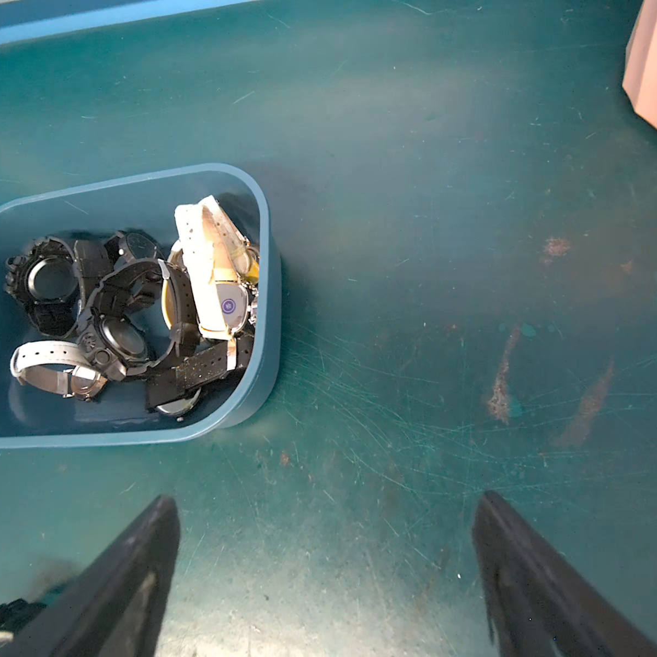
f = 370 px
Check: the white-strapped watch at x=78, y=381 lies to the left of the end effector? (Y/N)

Y

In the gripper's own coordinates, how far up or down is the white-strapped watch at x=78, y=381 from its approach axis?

2.7 in down

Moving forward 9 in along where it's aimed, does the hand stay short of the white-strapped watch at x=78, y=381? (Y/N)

N

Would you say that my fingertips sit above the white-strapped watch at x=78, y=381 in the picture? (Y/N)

N

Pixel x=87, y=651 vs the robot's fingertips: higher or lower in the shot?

lower

